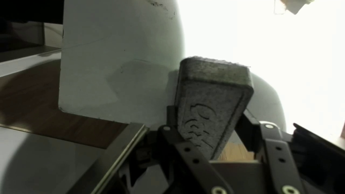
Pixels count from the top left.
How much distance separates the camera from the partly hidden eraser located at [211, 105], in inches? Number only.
5.5
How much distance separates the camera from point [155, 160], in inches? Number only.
4.7
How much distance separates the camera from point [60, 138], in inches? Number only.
16.7
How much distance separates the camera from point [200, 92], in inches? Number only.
5.2
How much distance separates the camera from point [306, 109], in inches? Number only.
7.5
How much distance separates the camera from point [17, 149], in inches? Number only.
14.7
